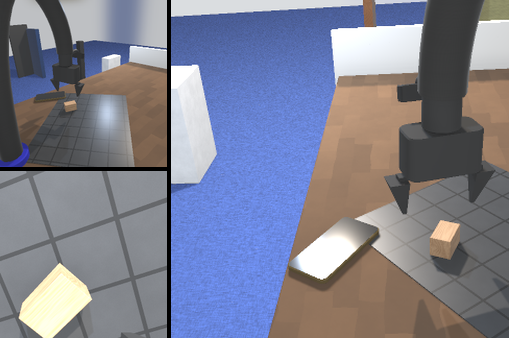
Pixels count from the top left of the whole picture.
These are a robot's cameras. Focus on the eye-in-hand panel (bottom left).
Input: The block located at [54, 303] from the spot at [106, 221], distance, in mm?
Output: Around 74 millimetres.
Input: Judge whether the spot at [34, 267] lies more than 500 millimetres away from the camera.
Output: No.
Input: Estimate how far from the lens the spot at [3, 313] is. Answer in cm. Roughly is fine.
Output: About 21 centimetres from the camera.
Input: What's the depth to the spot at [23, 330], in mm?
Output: 214 millimetres.
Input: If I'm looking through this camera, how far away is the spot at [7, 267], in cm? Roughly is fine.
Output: 20 centimetres.
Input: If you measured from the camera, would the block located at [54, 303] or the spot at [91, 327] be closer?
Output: the block located at [54, 303]
